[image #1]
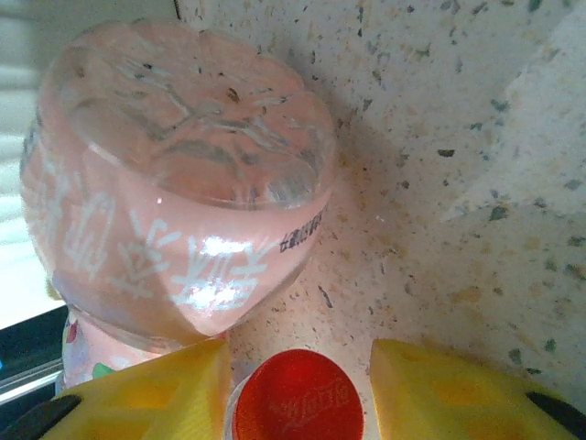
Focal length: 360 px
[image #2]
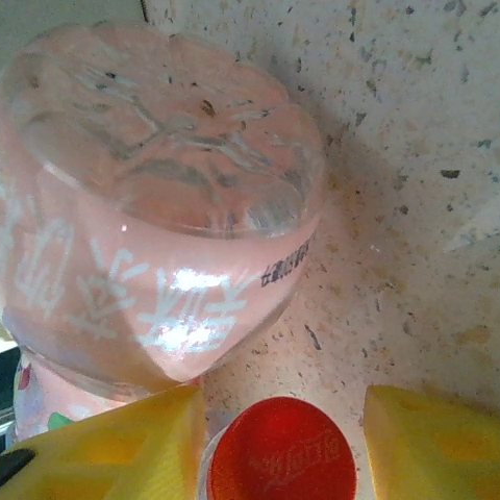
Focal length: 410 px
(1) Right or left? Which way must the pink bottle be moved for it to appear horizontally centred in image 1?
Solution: Right.
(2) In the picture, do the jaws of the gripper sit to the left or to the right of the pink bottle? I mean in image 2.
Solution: Right.
